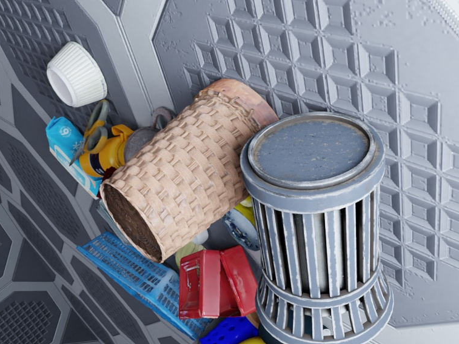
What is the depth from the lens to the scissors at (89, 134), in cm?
110.1
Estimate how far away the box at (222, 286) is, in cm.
103.3
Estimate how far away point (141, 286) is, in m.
1.33
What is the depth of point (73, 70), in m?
0.97
